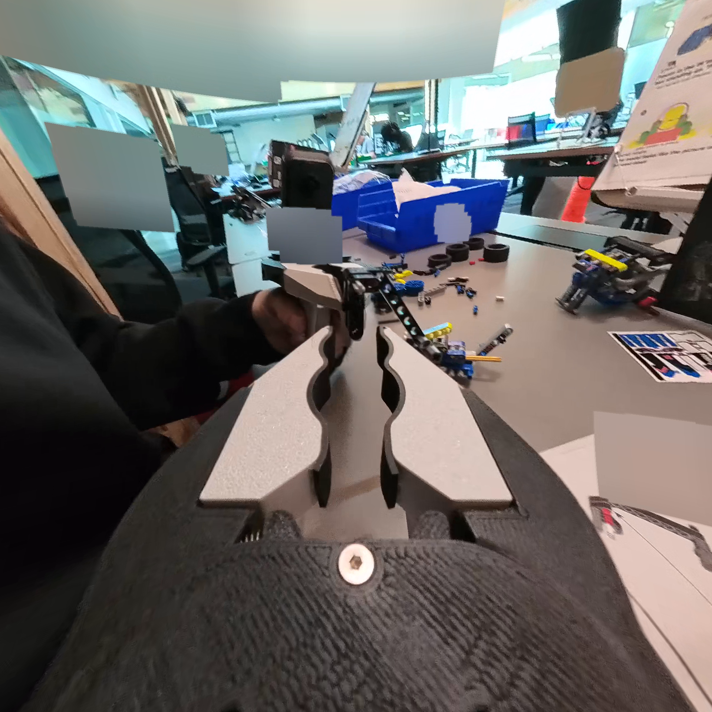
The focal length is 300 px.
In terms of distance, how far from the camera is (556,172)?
173.7cm

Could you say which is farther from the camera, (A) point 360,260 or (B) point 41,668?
(A) point 360,260

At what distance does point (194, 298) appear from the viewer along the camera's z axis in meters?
1.344

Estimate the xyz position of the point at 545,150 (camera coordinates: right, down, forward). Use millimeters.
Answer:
(1090, -1179, 1716)

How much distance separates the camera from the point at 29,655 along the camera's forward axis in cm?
13.0

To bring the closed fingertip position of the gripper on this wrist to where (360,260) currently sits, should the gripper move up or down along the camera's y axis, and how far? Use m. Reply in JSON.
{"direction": "up", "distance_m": 0.196}

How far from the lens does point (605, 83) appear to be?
144.7 cm

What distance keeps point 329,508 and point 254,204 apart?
1.635 meters

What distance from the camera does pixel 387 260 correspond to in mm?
627

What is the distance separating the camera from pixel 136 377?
29.9 cm

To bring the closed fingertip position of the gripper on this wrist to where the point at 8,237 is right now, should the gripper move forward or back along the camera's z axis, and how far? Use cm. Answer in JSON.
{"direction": "forward", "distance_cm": 7.6}

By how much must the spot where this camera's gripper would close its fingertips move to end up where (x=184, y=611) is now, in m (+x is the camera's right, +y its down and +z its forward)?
(-0.026, 0.052, -0.108)

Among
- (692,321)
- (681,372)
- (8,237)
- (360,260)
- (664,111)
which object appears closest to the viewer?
(8,237)

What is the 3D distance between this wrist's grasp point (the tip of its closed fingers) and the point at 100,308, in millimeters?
294

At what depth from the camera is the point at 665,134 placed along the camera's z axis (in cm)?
39.0

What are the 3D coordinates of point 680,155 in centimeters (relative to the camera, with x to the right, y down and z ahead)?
(40.6, -25.0, 37.3)

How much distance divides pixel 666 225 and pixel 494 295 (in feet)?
2.150

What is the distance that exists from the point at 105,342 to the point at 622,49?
2234 millimetres

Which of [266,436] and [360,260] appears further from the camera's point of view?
[360,260]

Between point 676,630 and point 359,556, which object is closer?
point 359,556

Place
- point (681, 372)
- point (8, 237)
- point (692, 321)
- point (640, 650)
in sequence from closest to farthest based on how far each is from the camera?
point (640, 650) < point (8, 237) < point (681, 372) < point (692, 321)

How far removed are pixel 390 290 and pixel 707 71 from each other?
550 millimetres

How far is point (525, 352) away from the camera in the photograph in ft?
1.037

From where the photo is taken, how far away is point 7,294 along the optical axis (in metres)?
0.189

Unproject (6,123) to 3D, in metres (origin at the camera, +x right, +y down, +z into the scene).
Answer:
(-4.049, -2.691, 3.460)

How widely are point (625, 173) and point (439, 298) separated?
308 mm

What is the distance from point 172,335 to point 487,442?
1.050 feet
